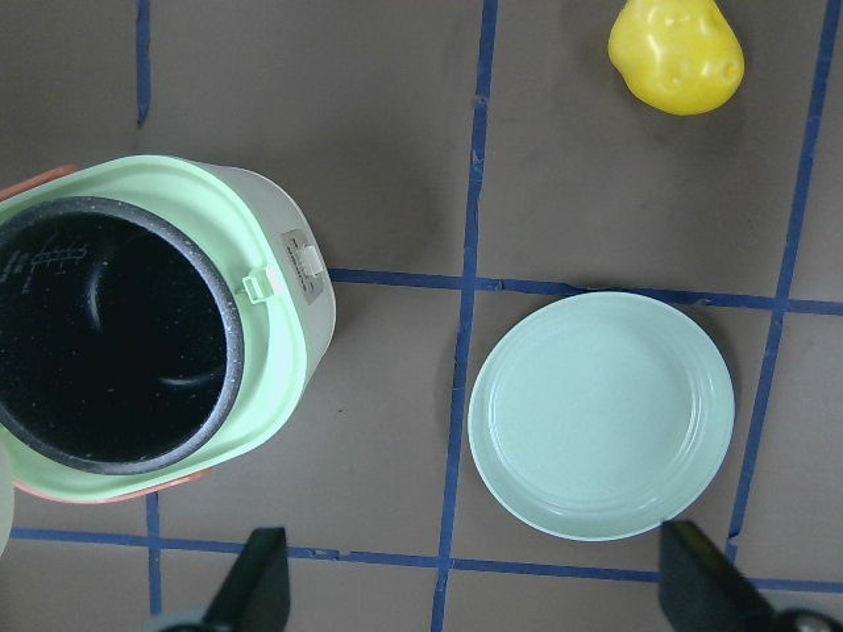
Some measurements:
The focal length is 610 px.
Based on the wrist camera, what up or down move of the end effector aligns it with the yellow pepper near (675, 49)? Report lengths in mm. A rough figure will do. 207mm up
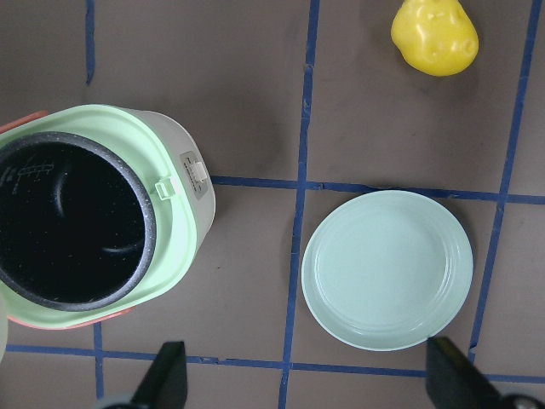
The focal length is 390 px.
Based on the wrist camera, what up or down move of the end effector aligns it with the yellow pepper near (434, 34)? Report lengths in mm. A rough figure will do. 205mm up
